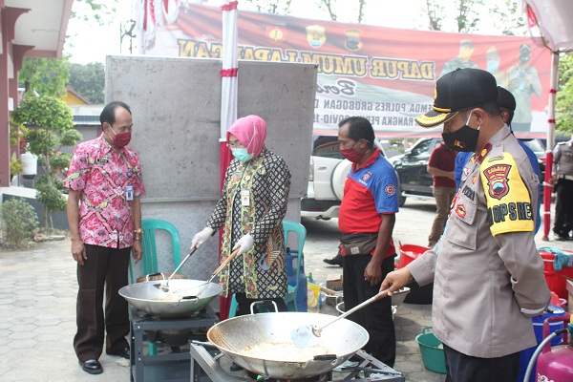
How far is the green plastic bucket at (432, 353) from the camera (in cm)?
451.6
